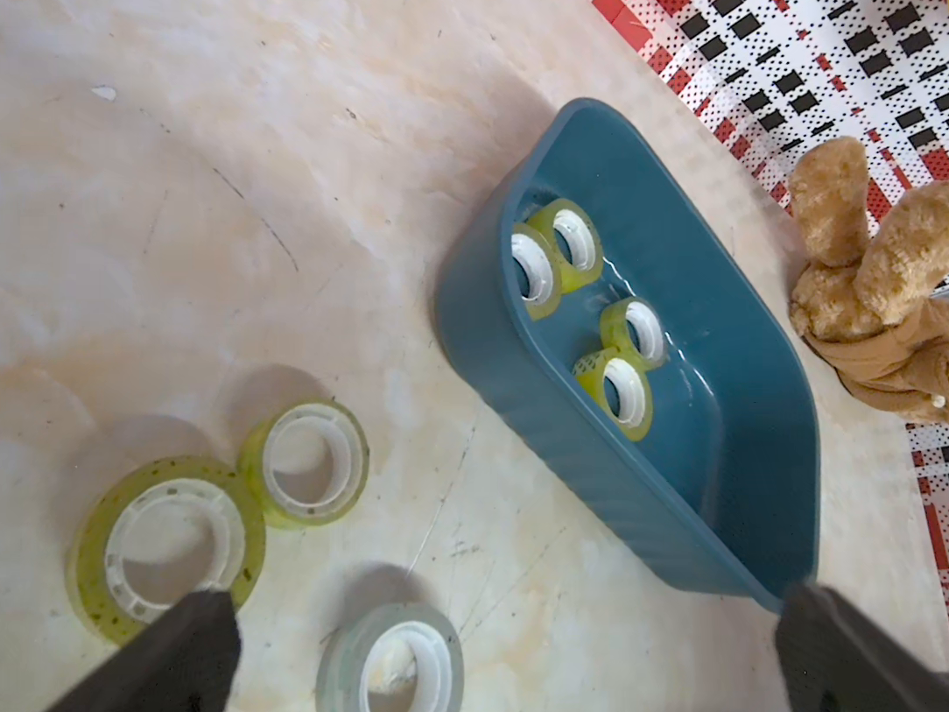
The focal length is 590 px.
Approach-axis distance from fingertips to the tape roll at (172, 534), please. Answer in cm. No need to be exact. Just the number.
7
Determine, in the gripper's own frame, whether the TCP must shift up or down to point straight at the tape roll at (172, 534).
down
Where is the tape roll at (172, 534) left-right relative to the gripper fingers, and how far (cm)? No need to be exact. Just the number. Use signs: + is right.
-10
